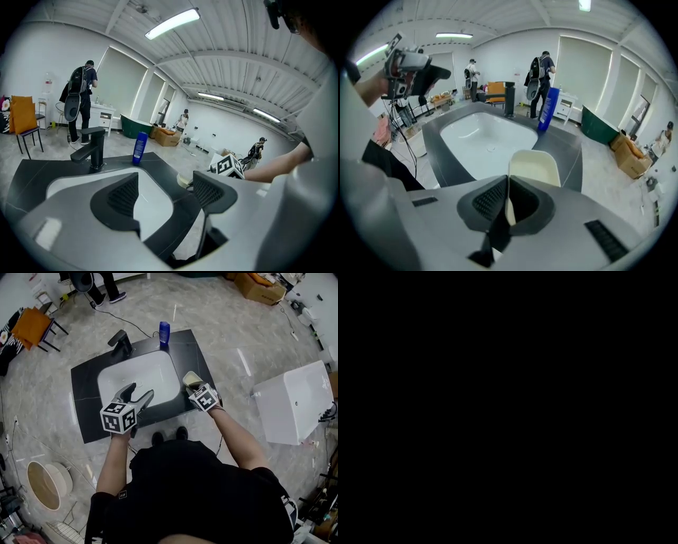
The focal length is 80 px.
What's the range from the camera to the white sink at 522,138 in centimetres? -> 33.7
Estimate how far from the lens the blue bottle at 548,116 is. Give it in centimetres. -> 29.2
Check: pixel 451,137 nearer than 60 centimeters to camera? Return a boolean. -> true
Straight-line distance, the blue bottle at 548,116 to pixel 565,77 in centimetres? -> 267.2
What's the range from the camera to pixel 561,91 in centimetres? -> 198.9
Quick sanity check: pixel 528,123 more than 74 centimeters out from the camera? Return a boolean. -> false
How far from the camera would you say pixel 461,97 is in centimetres? -> 363.5
